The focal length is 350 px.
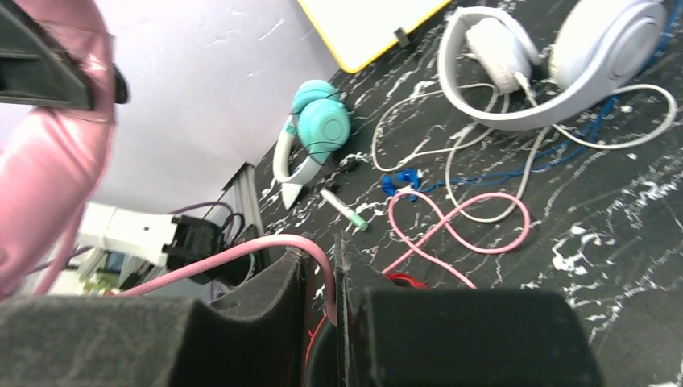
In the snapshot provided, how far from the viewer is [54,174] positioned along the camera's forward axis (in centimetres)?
17.8

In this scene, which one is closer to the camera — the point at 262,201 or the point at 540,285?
the point at 540,285

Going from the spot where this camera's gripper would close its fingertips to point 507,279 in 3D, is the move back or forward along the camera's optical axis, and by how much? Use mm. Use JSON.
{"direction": "forward", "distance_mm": 156}

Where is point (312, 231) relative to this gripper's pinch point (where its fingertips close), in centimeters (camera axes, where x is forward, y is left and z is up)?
(38.3, 3.7, -3.5)

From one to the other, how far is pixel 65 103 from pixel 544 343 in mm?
224

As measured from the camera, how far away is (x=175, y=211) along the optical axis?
84.3cm

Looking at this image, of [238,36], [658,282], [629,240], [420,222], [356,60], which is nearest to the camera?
[658,282]

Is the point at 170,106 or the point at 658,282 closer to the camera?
the point at 658,282

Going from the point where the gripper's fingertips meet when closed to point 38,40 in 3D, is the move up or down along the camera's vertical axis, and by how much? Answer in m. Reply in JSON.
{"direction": "up", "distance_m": 0.092}

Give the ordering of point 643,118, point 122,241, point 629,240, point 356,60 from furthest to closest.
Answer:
1. point 356,60
2. point 122,241
3. point 643,118
4. point 629,240

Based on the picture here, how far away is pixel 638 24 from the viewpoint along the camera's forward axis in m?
0.265

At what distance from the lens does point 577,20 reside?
0.933ft

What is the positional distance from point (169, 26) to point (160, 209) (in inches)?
16.30

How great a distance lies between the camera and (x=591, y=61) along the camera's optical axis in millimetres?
282

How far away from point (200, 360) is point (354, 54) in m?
0.623

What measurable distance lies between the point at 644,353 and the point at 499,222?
14.1cm

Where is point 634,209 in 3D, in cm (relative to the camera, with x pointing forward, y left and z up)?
(26.4, -22.4, -0.9)

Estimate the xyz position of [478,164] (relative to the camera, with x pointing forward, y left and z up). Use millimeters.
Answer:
(381, -148, 36)

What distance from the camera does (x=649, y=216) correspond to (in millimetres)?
256

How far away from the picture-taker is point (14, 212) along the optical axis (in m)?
0.167

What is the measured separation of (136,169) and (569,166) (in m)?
0.791

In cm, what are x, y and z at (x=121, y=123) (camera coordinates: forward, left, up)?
(69.3, 44.2, 14.7)

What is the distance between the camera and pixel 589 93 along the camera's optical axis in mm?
298

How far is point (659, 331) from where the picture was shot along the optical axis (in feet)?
0.740

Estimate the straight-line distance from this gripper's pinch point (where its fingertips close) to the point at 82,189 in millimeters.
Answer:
141

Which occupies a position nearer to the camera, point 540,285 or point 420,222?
point 540,285
